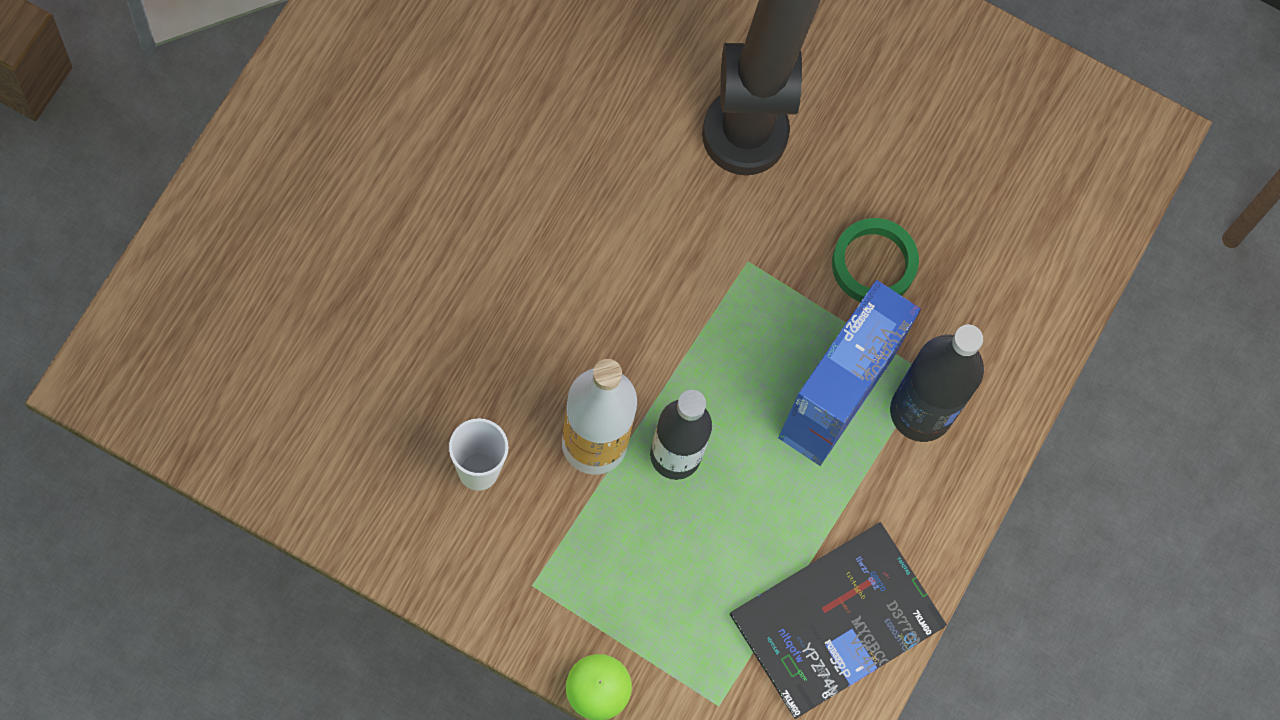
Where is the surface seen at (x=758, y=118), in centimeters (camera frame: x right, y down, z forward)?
(13.6, -27.8, 302.2)

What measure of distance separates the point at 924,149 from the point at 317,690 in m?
1.163

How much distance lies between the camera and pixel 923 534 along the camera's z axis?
303.9 cm

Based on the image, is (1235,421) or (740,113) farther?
(1235,421)

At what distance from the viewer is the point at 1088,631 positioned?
146.89 inches

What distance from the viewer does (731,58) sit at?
116.04 inches

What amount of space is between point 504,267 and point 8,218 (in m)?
1.035

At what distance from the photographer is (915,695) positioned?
3.690m

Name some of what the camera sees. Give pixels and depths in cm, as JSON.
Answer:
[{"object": "cup", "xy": [478, 452], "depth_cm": 302.4}, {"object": "bottle", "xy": [599, 418], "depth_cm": 283.3}]

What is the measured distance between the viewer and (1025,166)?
3173 mm

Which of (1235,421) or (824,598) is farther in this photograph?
(1235,421)

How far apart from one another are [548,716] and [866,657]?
78.9cm

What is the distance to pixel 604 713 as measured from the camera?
9.540 ft

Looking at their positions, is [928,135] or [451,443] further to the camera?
[928,135]

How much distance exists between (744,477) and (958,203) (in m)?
0.431

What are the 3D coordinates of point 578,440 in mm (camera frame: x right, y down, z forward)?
(-68, 89, 2912)

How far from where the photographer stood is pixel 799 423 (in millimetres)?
2958

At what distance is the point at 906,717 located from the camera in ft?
12.076
